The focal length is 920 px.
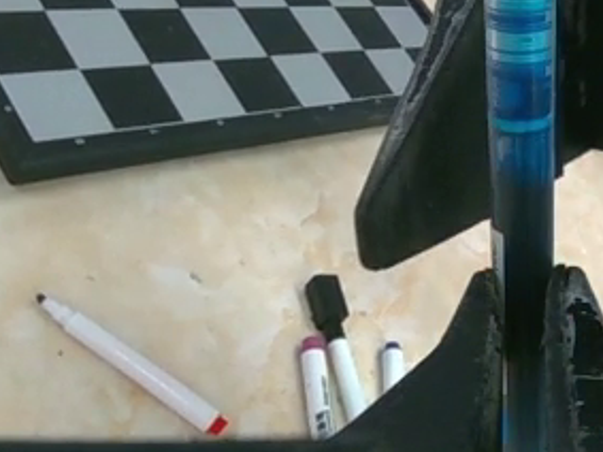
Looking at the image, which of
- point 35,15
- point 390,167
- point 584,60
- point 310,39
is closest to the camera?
point 390,167

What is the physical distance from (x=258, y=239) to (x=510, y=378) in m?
0.36

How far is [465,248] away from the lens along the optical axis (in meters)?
0.52

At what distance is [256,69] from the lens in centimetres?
49.9

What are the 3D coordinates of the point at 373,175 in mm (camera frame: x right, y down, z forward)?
(13, -9, 160)

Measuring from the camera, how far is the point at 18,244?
40.0cm

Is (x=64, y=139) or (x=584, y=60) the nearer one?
(x=584, y=60)

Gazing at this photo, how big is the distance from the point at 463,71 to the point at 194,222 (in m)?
0.29

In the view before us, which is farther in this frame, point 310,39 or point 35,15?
point 310,39

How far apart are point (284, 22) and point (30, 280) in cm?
21.7

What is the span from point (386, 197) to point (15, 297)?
0.845 ft

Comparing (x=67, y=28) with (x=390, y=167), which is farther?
(x=67, y=28)

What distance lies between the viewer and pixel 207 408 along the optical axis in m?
0.38

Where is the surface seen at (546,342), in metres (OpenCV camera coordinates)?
(0.029, 0.014, 0.108)

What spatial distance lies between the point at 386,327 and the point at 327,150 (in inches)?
4.44

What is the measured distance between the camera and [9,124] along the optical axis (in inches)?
16.00

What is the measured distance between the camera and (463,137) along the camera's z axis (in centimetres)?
16.9

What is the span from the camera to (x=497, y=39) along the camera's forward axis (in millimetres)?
118

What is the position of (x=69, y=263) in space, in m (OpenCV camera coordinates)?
(-0.089, 0.014, 0.405)

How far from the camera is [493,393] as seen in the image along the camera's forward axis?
0.304ft

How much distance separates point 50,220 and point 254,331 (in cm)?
9.5

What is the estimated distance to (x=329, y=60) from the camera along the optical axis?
0.53 m

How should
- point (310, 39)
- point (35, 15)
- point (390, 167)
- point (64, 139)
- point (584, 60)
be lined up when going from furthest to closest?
point (310, 39) > point (35, 15) > point (64, 139) > point (584, 60) > point (390, 167)
